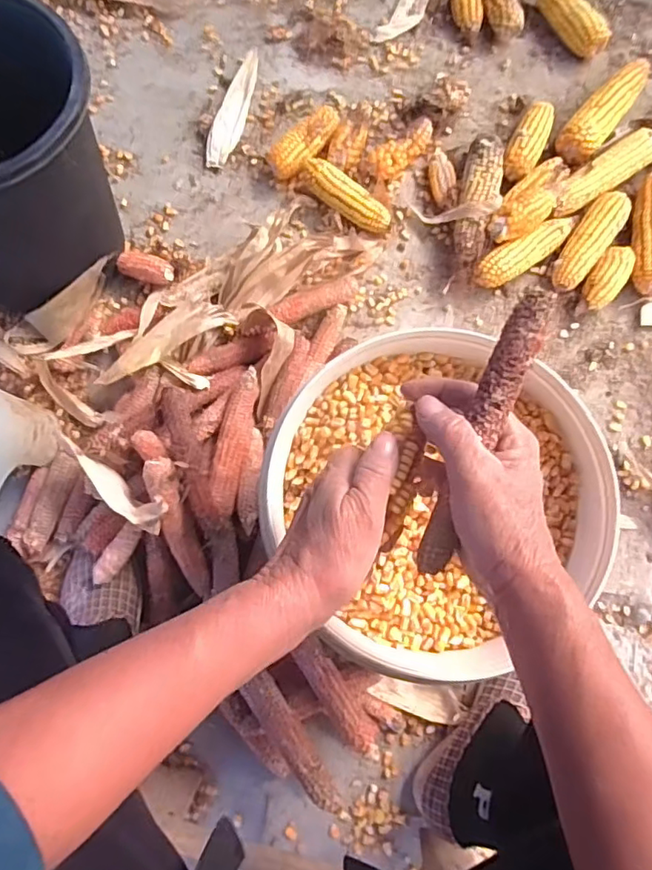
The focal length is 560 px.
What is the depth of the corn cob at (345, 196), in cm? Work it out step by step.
Opposite edges: (304, 167), (389, 229)
True span: about 13.3 cm
Span in the image = sqrt((389 - 304)^2 + (229 - 167)^2) = 105 px
Depth = focal length * true span / span in the image = 560 * 13.3 / 105 = 70.9 cm
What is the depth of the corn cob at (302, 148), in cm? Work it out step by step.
Opposite edges: (272, 172), (336, 110)
True span: about 11.7 cm
Span in the image = sqrt((336 - 272)^2 + (172 - 110)^2) = 89 px
Depth = focal length * true span / span in the image = 560 * 11.7 / 89 = 73.6 cm
